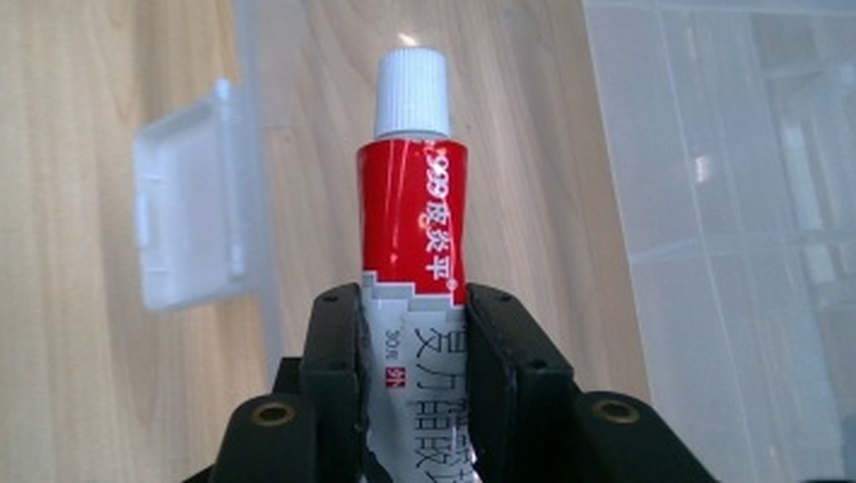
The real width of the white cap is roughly 0.013m.
